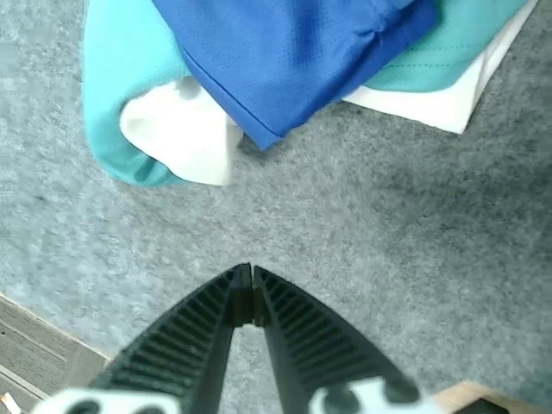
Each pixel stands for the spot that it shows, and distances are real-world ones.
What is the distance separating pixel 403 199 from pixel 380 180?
14 millimetres

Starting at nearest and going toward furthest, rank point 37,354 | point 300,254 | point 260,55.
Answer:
point 260,55 → point 300,254 → point 37,354

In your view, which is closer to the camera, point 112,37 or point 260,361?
point 112,37

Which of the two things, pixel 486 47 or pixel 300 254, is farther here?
pixel 300 254

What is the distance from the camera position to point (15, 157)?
0.850 feet

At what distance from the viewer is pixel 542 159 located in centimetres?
17.5

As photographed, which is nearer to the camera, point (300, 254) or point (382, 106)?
point (382, 106)

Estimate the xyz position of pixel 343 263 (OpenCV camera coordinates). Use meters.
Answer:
(0.036, 0.029, 0.203)

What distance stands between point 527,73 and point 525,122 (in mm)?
22

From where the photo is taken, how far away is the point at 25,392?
1.147 meters

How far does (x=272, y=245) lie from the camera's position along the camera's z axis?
0.702 ft

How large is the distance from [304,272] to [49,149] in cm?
18.1

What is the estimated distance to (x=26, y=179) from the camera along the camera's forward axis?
25.8 cm

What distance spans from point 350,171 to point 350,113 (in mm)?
29

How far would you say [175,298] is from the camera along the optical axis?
9.19 inches

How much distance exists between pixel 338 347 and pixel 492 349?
13.1 centimetres

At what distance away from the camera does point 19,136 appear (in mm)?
257

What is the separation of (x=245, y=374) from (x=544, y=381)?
0.490ft

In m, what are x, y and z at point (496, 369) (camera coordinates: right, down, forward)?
(0.105, 0.076, 0.184)

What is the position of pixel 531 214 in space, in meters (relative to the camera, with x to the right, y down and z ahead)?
(0.117, 0.003, 0.177)

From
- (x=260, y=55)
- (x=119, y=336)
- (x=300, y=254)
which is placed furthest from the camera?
(x=119, y=336)

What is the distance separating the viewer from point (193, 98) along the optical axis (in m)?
0.147

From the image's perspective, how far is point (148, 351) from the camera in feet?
0.304
